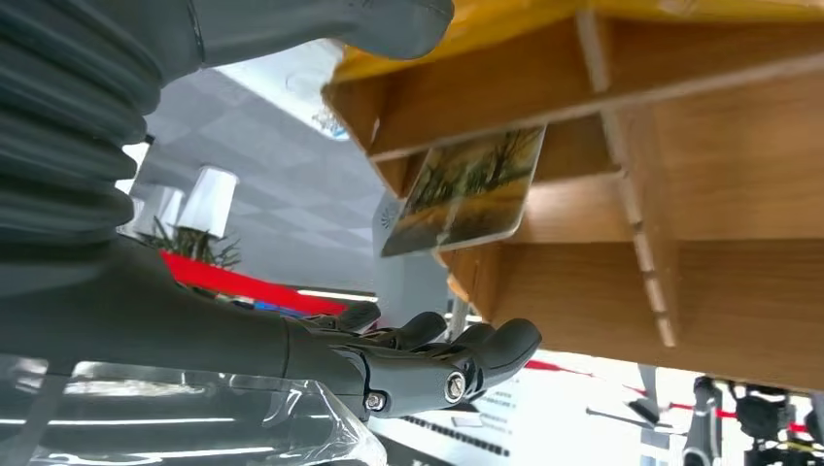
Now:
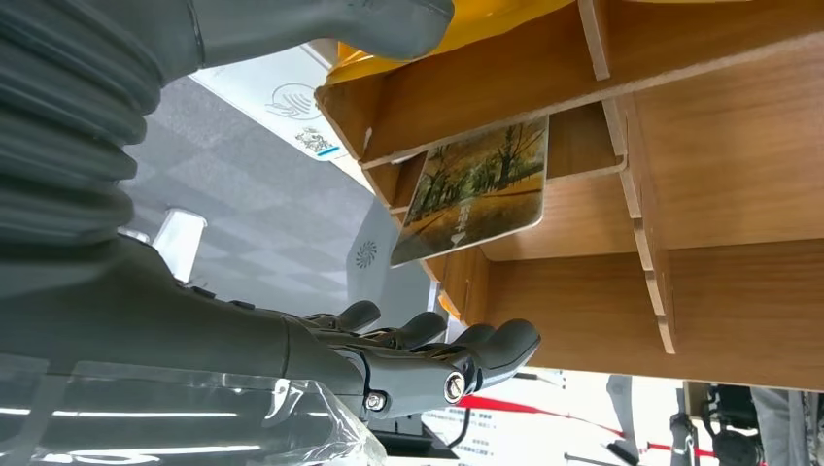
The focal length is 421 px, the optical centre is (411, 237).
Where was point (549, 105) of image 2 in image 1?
[547, 112]
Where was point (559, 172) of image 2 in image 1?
[555, 172]
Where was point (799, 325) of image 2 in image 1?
[802, 325]
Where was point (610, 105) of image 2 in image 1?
[609, 115]
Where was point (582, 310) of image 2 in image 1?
[588, 296]
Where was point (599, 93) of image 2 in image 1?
[596, 104]
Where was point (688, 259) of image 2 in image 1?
[698, 252]
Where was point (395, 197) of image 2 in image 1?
[403, 187]
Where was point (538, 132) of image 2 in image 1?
[536, 132]
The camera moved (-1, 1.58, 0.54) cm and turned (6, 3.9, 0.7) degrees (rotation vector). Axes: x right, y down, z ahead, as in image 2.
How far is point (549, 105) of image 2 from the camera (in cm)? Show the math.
Same point in image 1: (547, 112)
Lens distortion: small
Without the rotation = (547, 112) rotated by (-6, -3.9, -0.7) degrees = (512, 159)
Disparity in y = 159 - 105 = 54 px
Pixels from centre = 159 - 237 = -78 px
Depth = (focal length * move down - pixels from centre * move ahead) / disparity = (421 * 1.58 - (-78) * 0.54) / 54 = (665.18 - (-42.12)) / 54 = 707.3 / 54 = 13.1 cm
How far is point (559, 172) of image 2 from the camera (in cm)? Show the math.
Same point in image 1: (555, 172)
Lens distortion: small
Without the rotation = (555, 172) rotated by (-6, -3.9, -0.7) degrees = (522, 216)
Disparity in y = 216 - 172 = 44 px
Pixels from centre = 216 - 237 = -21 px
Depth = (focal length * move down - pixels from centre * move ahead) / disparity = (421 * 1.58 - (-21) * 0.54) / 44 = (665.18 - (-11.34)) / 44 = 676.52 / 44 = 15.4 cm
